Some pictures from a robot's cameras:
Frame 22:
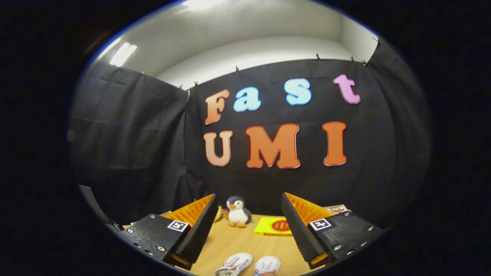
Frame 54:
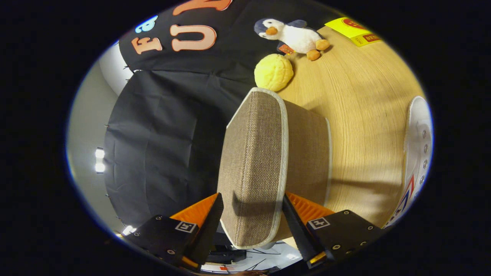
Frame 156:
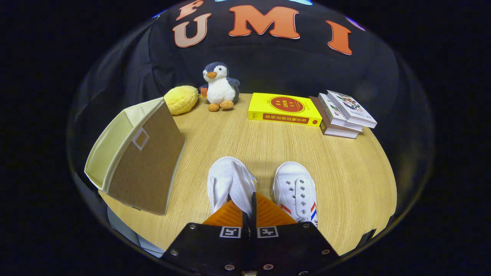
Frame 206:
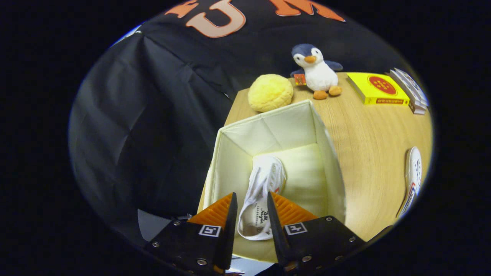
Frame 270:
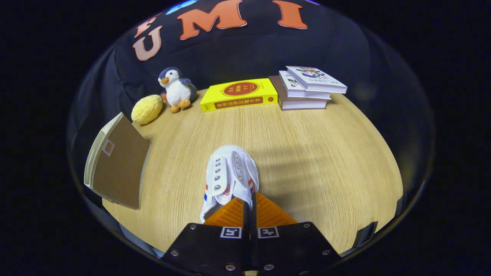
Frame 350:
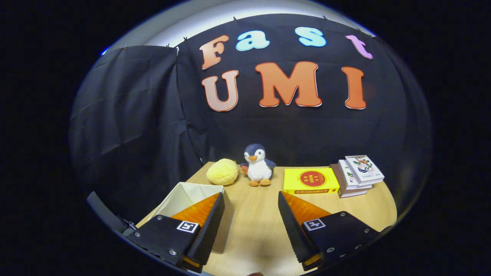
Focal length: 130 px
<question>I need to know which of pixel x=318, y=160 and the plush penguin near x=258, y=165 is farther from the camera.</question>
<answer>Pixel x=318, y=160.</answer>
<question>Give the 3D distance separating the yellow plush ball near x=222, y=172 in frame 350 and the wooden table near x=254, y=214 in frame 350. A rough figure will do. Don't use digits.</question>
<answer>Twenty-eight centimetres.</answer>
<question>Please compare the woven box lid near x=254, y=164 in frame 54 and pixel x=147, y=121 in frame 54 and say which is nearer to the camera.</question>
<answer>The woven box lid near x=254, y=164 in frame 54.</answer>
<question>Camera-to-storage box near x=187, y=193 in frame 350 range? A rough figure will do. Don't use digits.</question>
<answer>Forty-two centimetres.</answer>
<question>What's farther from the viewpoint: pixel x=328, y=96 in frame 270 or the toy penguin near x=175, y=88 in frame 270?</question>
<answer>The toy penguin near x=175, y=88 in frame 270.</answer>
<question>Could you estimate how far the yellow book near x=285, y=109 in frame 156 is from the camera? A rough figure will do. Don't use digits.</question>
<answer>Forty-two centimetres.</answer>
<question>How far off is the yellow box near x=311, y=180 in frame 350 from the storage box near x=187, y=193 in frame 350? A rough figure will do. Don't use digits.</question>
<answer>Fifty-five centimetres.</answer>
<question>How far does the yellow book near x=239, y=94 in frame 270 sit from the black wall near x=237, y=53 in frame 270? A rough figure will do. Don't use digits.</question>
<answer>Thirty-three centimetres.</answer>
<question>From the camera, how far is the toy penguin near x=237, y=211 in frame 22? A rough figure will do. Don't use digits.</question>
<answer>Sixty-two centimetres.</answer>
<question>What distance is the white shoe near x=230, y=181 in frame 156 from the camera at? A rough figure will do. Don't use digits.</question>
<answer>Fourteen centimetres.</answer>
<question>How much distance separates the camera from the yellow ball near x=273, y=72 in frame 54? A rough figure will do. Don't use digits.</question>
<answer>Thirty-six centimetres.</answer>
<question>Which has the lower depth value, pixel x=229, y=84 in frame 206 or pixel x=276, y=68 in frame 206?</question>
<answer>Pixel x=276, y=68 in frame 206.</answer>
